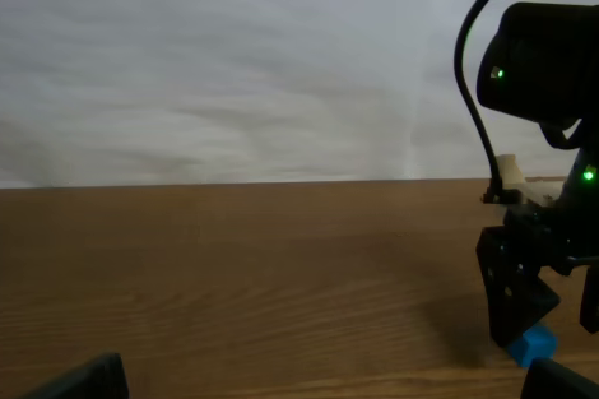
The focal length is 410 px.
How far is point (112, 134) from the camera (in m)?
0.569
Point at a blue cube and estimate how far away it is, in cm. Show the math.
Position in the image: (533, 344)
Edge pixels: (517, 362), (552, 332)
Apparent size = √((552 - 517)² + (362 - 332)²) = 46 px
Actual size ≈ 3.7 cm
Depth = focal length × actual size / apparent size = 410 × 3.7 / 46 = 33.0 cm
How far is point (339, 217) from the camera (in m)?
0.555
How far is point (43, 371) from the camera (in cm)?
31.2
